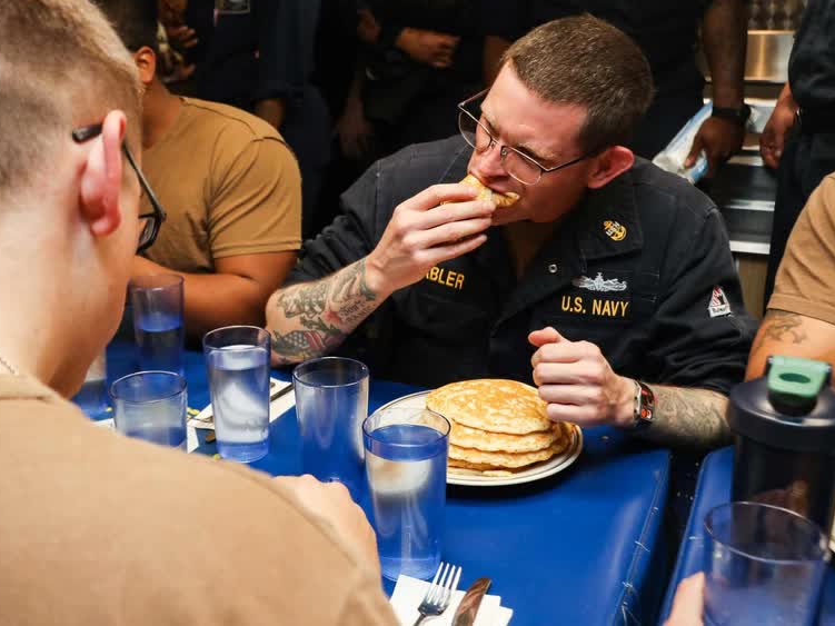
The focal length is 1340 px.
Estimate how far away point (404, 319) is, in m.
1.73
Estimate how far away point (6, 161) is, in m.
0.95
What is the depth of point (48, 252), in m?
0.98
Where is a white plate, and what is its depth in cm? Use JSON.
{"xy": [513, 478], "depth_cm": 128.3}
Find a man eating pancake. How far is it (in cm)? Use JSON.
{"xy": [534, 256], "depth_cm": 168.8}
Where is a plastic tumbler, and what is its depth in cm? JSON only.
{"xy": [408, 487], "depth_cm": 117.4}
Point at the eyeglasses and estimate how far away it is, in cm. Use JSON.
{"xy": [506, 153], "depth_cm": 160.0}
